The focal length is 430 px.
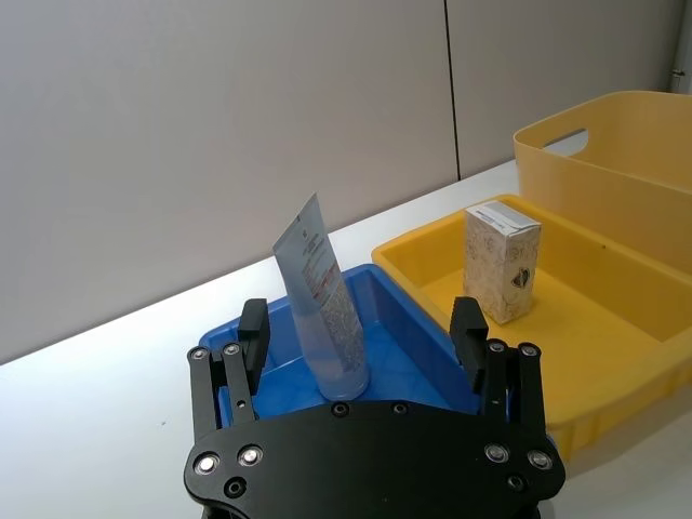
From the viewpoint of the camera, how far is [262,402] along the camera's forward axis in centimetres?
37.5

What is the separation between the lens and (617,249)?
342 millimetres

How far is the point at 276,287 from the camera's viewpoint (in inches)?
20.10

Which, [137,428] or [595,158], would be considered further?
[595,158]

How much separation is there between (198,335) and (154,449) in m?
0.133

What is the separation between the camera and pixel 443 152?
0.600 meters

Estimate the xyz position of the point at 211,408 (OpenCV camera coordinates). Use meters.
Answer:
(-0.044, 0.048, 0.139)

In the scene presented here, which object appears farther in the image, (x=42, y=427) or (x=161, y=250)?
(x=161, y=250)

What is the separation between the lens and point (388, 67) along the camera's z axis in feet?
1.663

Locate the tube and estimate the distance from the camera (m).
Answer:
(324, 314), 0.288 m

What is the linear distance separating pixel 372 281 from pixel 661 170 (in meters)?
0.372

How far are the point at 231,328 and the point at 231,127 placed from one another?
0.228 meters

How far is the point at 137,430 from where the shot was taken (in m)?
0.381

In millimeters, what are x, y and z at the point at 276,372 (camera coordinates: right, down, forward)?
(-64, 105, 398)

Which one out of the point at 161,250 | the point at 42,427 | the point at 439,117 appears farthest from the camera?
the point at 439,117

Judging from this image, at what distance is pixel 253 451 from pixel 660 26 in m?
0.847

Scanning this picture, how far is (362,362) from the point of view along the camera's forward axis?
1.122ft

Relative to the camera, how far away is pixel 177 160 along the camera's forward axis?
1.505 ft
